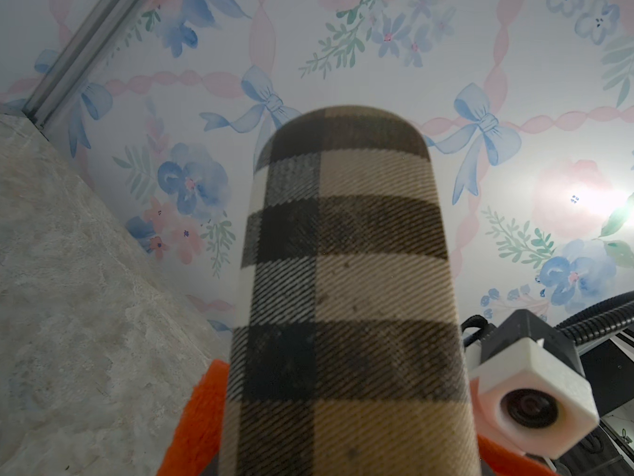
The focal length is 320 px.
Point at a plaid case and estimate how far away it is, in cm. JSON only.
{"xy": [308, 402], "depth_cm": 6.7}
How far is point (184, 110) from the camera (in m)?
0.62
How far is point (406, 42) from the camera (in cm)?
56.0
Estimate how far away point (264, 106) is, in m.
0.61
